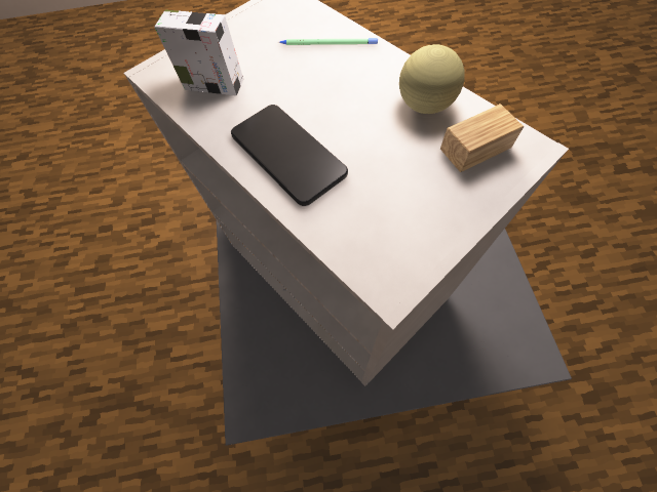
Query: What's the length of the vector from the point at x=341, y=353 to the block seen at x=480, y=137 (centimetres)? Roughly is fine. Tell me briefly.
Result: About 58 centimeters.
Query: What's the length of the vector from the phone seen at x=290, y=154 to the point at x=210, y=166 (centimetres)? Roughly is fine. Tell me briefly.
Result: About 28 centimeters.
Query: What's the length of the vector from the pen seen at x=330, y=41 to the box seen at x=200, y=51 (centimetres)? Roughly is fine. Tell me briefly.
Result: About 18 centimeters.
